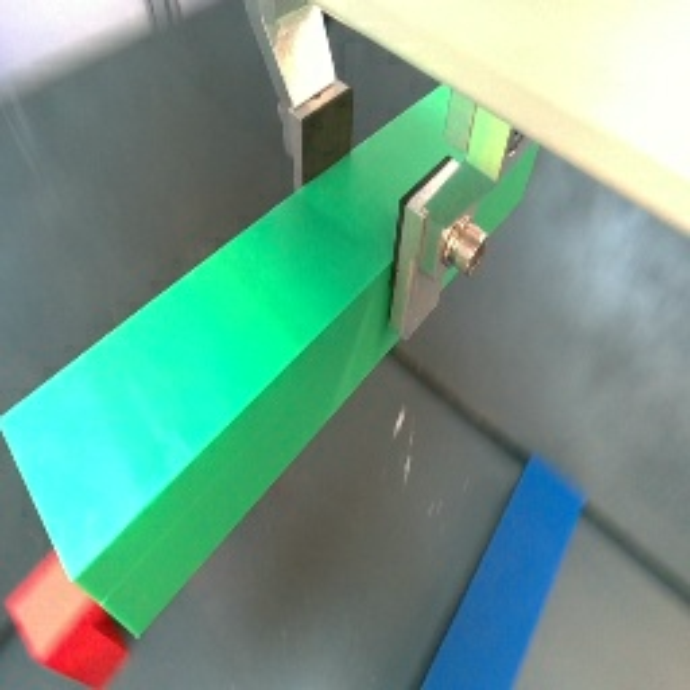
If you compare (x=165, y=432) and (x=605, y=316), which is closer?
(x=165, y=432)

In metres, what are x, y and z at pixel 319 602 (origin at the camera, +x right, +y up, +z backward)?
(-0.012, -0.126, -0.278)

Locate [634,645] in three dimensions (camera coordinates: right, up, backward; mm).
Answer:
(190, -142, -266)

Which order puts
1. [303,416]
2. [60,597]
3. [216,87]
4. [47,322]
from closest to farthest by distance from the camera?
[303,416] < [60,597] < [47,322] < [216,87]

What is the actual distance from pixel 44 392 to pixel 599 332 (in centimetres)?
32.8

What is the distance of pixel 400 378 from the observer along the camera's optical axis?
0.36 m

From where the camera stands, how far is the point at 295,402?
0.13m

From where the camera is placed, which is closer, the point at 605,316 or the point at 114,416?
the point at 114,416

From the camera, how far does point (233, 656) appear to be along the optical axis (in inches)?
10.37

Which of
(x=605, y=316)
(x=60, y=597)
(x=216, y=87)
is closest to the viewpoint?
(x=60, y=597)

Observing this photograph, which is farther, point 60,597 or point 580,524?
point 580,524

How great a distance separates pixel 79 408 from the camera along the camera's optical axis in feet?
0.36

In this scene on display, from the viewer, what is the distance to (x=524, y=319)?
1.067 ft

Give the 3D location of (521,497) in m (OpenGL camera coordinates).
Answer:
(0.121, -0.073, -0.275)

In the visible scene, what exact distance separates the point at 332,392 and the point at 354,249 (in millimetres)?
38

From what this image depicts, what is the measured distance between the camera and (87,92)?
0.966 feet

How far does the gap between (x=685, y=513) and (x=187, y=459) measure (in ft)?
1.06

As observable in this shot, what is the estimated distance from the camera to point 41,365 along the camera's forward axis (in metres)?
0.27

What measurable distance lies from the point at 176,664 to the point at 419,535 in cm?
17.0

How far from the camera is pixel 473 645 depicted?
23.3 centimetres

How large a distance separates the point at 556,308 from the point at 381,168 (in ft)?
0.69

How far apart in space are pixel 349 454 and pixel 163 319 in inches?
8.92

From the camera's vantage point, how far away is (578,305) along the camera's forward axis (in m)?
0.31
